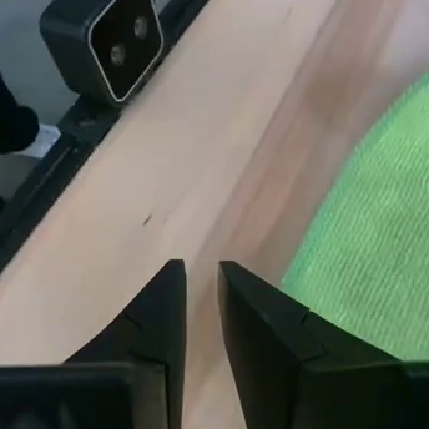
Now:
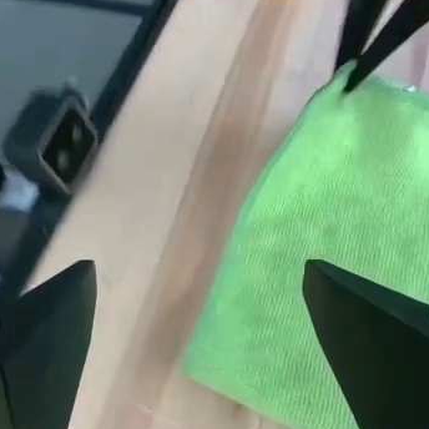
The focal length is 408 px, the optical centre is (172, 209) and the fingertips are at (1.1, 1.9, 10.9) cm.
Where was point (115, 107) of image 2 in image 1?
[190, 14]
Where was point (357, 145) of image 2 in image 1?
out of view
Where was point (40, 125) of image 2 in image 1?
[95, 0]
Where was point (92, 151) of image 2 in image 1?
[155, 62]
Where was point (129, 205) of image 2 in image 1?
[193, 133]
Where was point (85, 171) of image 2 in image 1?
[140, 86]
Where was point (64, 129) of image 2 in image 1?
[124, 14]
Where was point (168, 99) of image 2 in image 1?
[260, 10]
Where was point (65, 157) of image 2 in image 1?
[122, 54]
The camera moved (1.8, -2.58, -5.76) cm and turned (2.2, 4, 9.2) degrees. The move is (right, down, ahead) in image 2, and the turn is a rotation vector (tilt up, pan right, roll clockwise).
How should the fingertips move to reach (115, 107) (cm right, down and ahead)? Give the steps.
Same point in image 1: (190, 14)
Lens distortion: small
Without the rotation = (190, 14) rotated by (-2.2, -4, -9.2) degrees = (132, 34)
Shift in y = 34 - 107 = -73 px
Pixels from centre = 34 - 209 = -175 px
Depth = (focal length × move down - pixels from centre × move ahead) / shift = (408 × (-2.58) - (-175) × (-5.76)) / (-73) = (-1052.64 - 1008) / (-73) = -2060.64 / (-73) = 28.2 cm
Right of the camera = (x - centre x) × depth / focal length = (115 - 172) × 28.2 / 408 = -3.9 cm
Down from the camera = (y - centre y) × depth / focal length = (107 - 209) × 28.2 / 408 = -7.0 cm
Offset = (right, down, depth) - fingertips = (-3.9, -7.0, 28.2) - (1.1, 1.9, 10.9) = (-5.0, -8.9, 17.3) cm
Between the fingers? no
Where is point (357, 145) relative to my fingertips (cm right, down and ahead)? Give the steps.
Same point in image 1: out of view, so can't triangulate
Depth by eye ≈ 24.8 cm
Right of the camera = (x - centre x) × depth / focal length = (357 - 172) × 24.8 / 408 = 11.2 cm
Down from the camera = (y - centre y) × depth / focal length = (145 - 209) × 24.8 / 408 = -3.9 cm
Offset = (right, down, depth) - fingertips = (11.2, -3.9, 24.8) - (1.1, 1.9, 10.9) = (10.1, -5.8, 13.9) cm
Between the fingers? no
